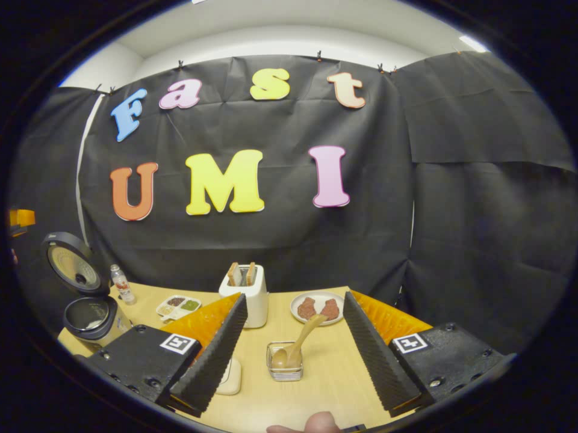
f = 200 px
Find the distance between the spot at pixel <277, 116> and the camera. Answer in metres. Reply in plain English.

Looking through the camera, the spot at pixel <277, 116> is about 0.819 m away.

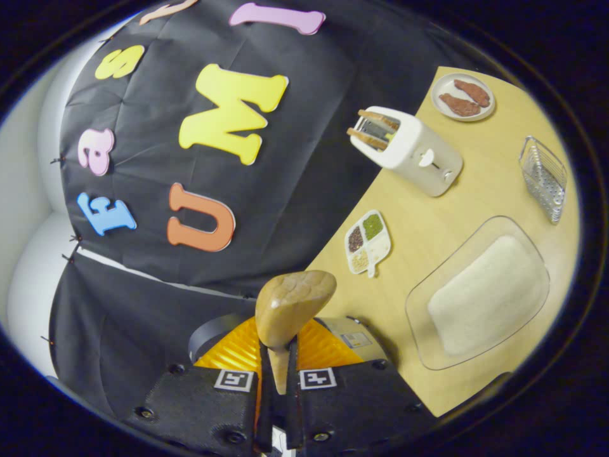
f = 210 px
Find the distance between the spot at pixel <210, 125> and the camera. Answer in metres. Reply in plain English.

Looking through the camera, the spot at pixel <210, 125> is about 0.549 m away.

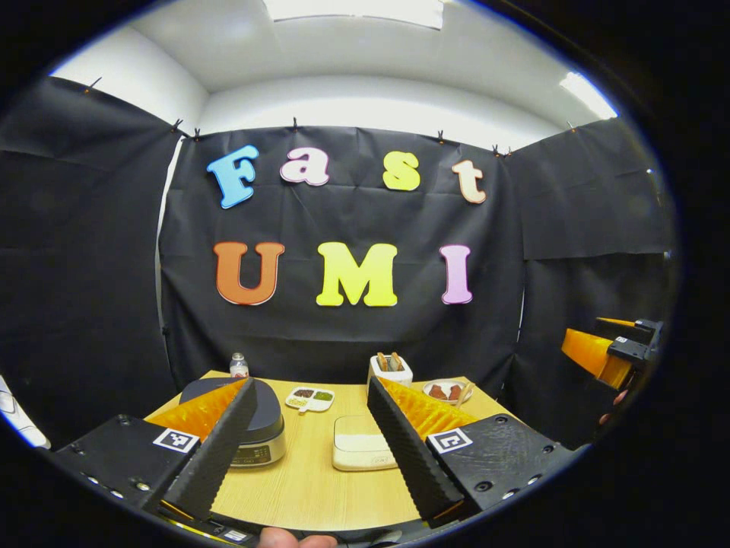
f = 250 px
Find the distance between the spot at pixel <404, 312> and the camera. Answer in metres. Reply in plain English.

Looking through the camera, the spot at pixel <404, 312> is about 1.059 m away.

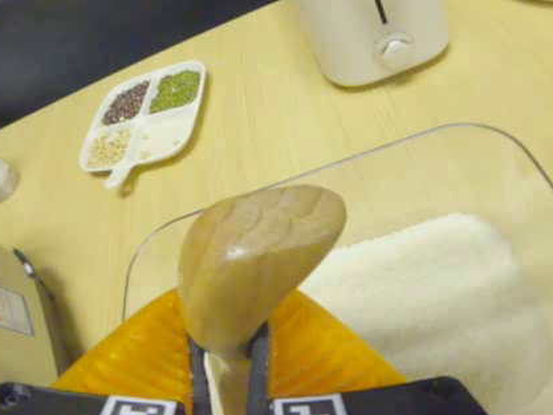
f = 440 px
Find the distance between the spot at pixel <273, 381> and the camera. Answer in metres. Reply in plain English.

Looking through the camera, the spot at pixel <273, 381> is about 0.096 m away.

